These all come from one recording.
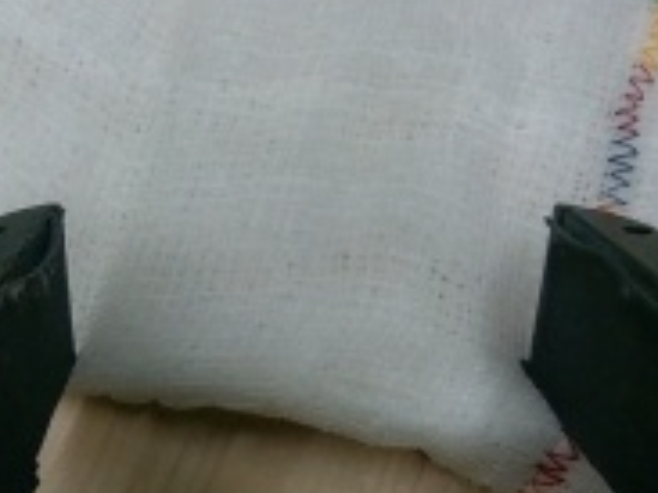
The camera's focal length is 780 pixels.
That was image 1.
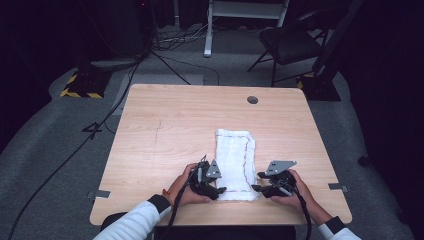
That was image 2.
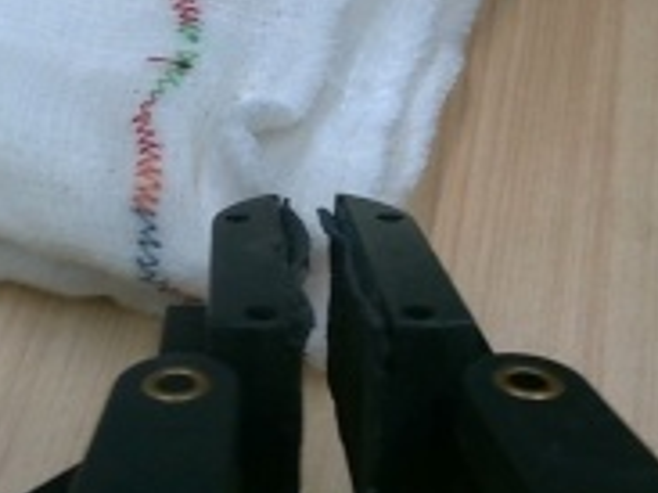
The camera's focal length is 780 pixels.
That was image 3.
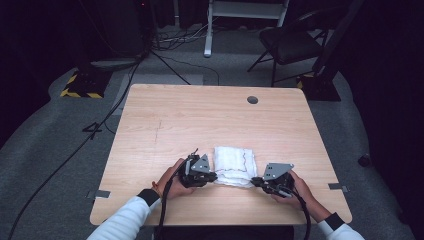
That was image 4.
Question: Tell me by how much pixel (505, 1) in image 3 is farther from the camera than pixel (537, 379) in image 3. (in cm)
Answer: approx. 10.1 centimeters

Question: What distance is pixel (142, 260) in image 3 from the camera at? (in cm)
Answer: approx. 11.7 centimeters

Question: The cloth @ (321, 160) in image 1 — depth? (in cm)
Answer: approx. 10.6 centimeters

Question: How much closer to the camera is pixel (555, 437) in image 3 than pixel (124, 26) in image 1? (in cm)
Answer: 6.0 centimeters

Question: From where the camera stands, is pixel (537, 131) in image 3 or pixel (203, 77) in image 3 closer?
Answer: pixel (203, 77) in image 3

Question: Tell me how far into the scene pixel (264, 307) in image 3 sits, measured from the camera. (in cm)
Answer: approx. 8.2 centimeters

